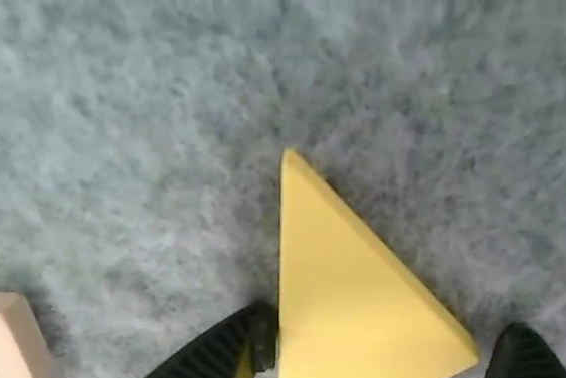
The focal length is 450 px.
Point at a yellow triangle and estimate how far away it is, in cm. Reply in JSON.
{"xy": [370, 340], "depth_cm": 11.2}
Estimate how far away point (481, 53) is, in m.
0.083
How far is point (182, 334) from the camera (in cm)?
12.3
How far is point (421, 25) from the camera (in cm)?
8.1
